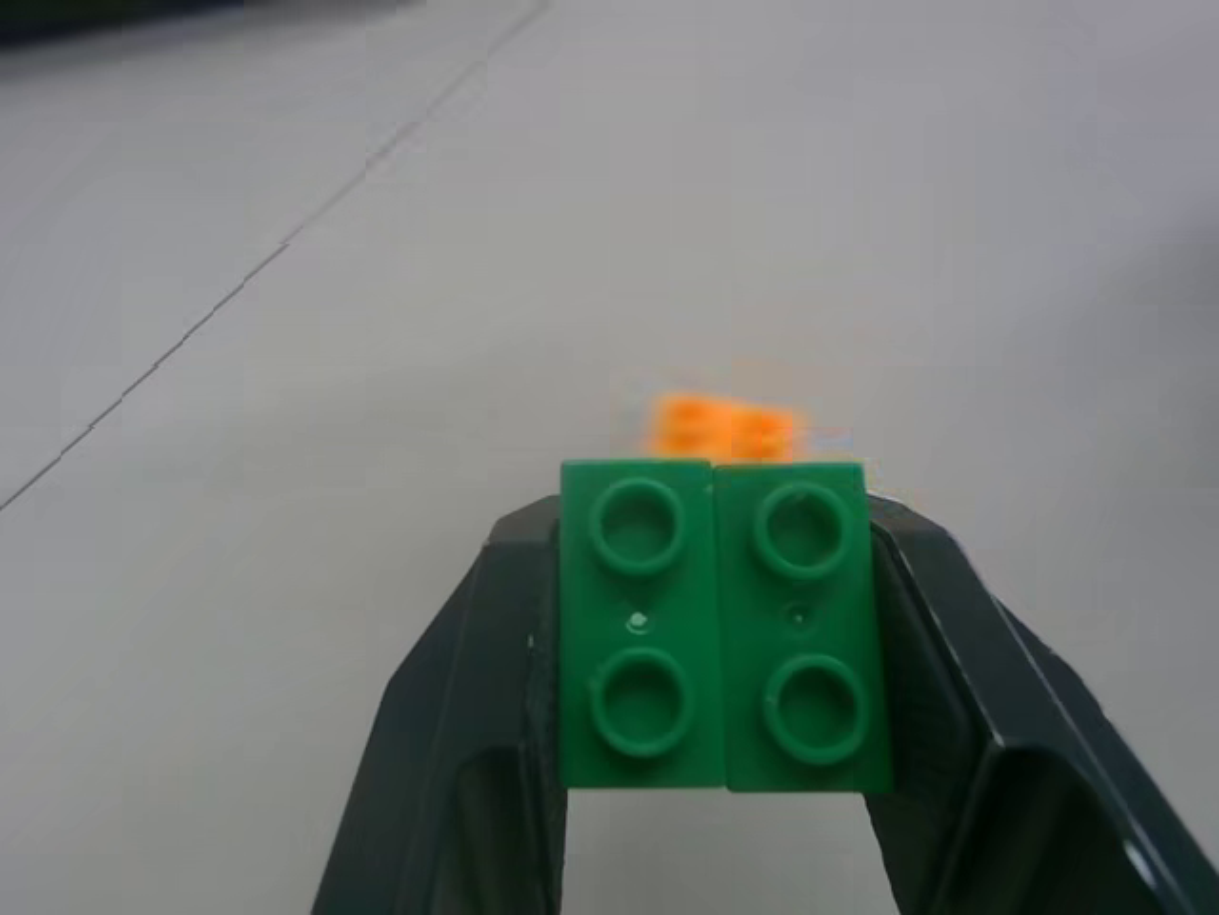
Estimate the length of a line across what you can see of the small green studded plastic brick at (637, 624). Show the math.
True size ≈ 1.6 cm
Endpoints: (560, 624), (719, 624)
Size in the image = 719 − 560 = 159 px
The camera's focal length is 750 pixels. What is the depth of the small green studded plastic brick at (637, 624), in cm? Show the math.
Depth = focal length × true size / size in the image = 750 × 1.6 / 159 = 7.5 cm
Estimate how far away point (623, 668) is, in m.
0.072
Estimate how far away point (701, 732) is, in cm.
7.2
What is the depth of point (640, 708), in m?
0.072
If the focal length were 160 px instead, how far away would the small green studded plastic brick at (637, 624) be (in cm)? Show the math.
Depth = focal length × true size / size in the image = 160 × 1.6 / 159 = 1.6 cm
